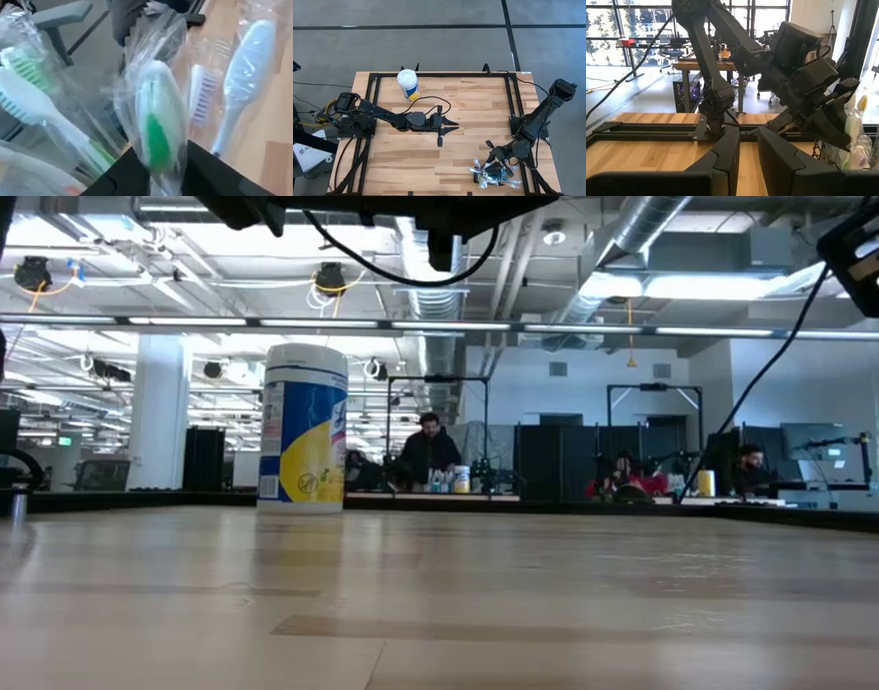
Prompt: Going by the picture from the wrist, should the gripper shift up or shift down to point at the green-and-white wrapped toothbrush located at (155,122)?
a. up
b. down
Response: a. up

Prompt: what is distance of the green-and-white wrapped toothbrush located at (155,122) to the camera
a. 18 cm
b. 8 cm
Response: b. 8 cm

